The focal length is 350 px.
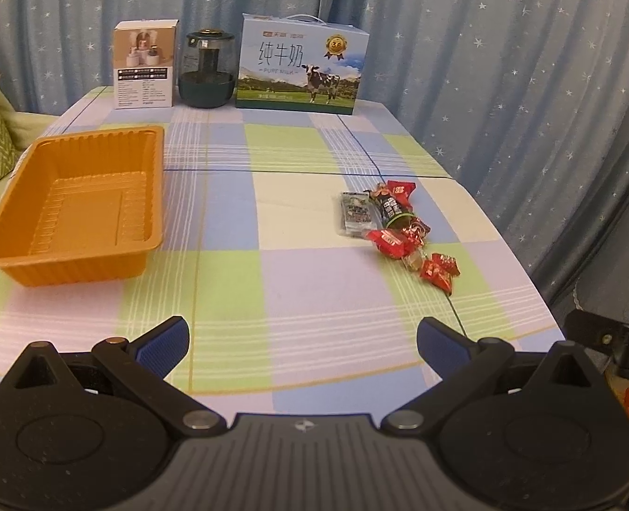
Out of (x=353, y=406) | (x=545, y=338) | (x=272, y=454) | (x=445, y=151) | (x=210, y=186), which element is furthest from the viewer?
(x=445, y=151)

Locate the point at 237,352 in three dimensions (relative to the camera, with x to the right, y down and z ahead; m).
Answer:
(-0.070, 0.090, 0.309)

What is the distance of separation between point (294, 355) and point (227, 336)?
0.216 ft

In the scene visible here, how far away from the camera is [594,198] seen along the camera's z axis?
1.024 metres

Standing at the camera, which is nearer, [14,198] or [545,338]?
[14,198]

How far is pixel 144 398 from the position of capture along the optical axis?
0.065 metres

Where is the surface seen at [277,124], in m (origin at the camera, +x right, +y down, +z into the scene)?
(-0.075, -0.266, 0.671)

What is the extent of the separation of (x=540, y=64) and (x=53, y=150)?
1.251m

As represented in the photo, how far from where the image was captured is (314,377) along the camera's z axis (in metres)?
0.307

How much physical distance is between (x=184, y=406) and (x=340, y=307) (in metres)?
0.312

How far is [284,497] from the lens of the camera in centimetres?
4.4

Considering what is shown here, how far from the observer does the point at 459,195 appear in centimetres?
59.6

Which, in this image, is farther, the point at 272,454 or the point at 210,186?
the point at 210,186

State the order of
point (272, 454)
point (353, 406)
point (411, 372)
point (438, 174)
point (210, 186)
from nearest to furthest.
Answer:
point (272, 454) → point (353, 406) → point (411, 372) → point (210, 186) → point (438, 174)

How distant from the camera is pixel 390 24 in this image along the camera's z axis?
2.579 ft

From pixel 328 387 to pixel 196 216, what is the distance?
0.891 ft

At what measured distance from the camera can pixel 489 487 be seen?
0.041 metres

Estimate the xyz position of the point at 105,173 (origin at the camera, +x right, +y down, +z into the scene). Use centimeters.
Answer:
(-31.8, -12.2, 45.4)

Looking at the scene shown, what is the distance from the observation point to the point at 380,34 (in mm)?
801

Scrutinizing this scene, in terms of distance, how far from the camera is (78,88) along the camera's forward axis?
3.201 feet

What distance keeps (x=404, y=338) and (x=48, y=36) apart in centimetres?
144.5

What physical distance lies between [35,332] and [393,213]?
459 mm
